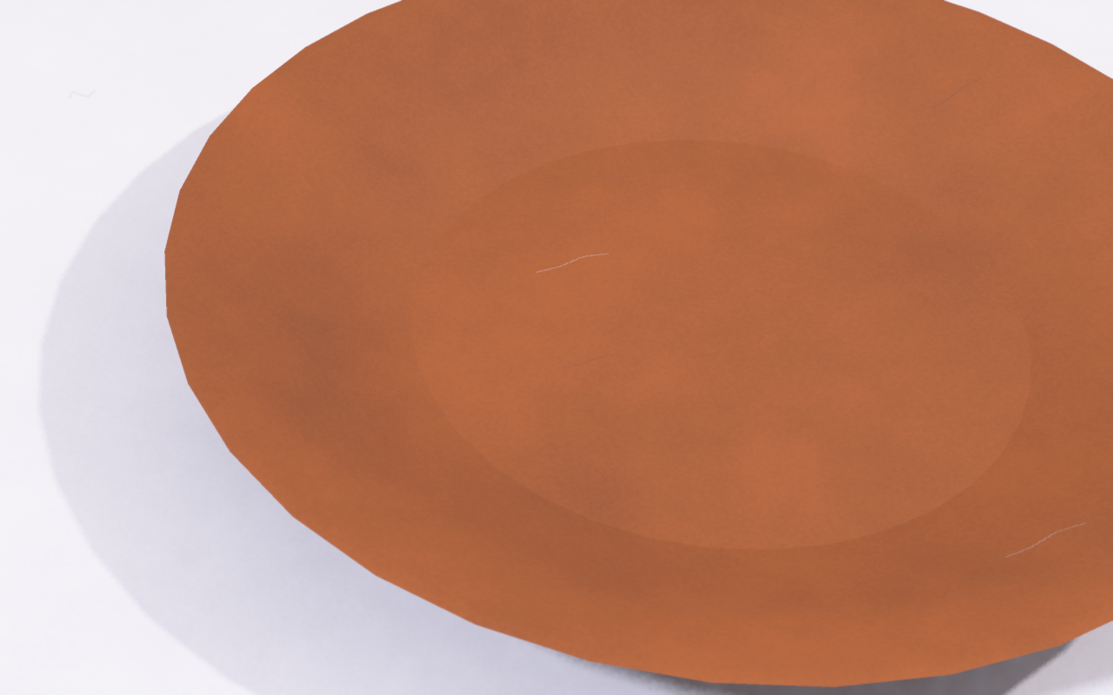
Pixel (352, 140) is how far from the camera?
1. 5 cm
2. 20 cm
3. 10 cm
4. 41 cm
4

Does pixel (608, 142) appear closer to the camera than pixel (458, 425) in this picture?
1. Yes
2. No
2

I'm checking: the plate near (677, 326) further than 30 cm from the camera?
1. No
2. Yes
2

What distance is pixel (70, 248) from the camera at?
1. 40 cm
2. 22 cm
1

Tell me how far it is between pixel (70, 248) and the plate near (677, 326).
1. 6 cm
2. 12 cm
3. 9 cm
2

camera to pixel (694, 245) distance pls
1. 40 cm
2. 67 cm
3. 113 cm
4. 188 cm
1

